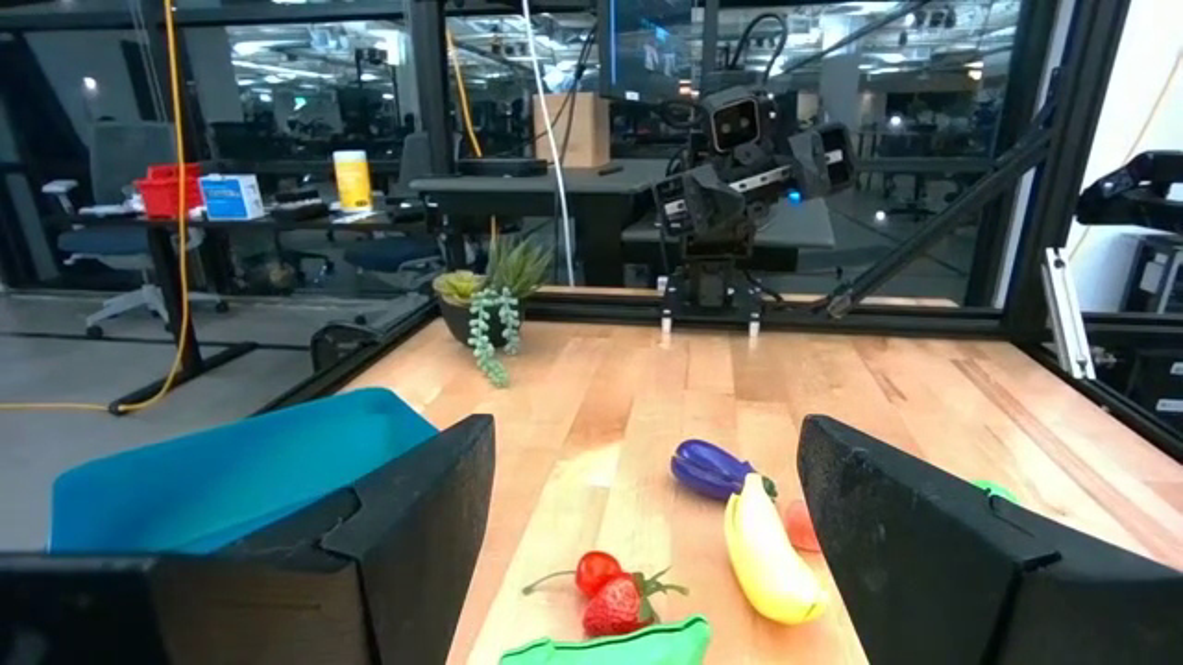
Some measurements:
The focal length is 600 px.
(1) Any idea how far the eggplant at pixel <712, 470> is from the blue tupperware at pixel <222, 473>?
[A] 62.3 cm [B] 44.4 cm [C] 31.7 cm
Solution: C
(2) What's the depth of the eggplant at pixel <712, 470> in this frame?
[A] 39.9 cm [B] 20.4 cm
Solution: A
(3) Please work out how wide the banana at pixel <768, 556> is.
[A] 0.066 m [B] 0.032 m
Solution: B
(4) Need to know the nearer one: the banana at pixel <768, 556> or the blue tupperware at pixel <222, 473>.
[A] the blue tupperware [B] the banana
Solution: B
